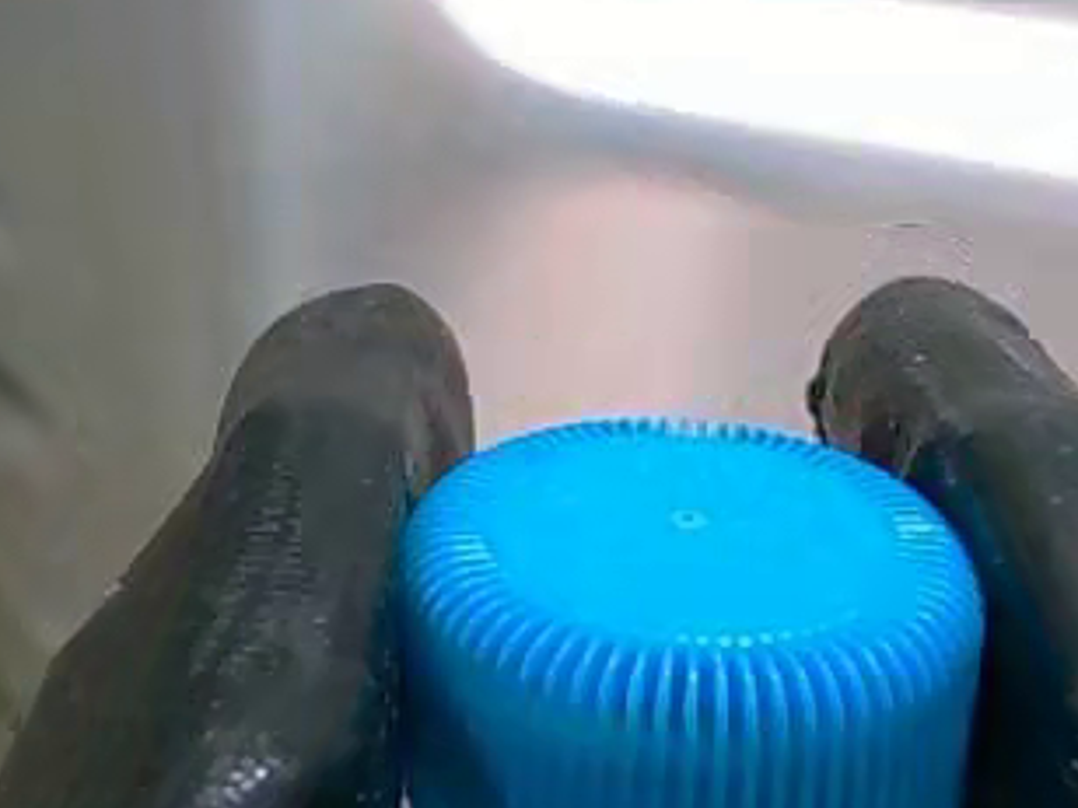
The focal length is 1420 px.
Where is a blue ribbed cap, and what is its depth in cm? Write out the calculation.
Location: (691, 641)
Endpoints: (407, 701), (971, 701)
Apparent size = 971 - 407 = 564 px
True size ~ 2.6 cm
Depth = focal length * true size / apparent size = 1420 * 2.6 / 564 = 6.5 cm
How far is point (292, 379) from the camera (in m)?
0.080
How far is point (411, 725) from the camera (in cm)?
6.8
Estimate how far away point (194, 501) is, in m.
0.071
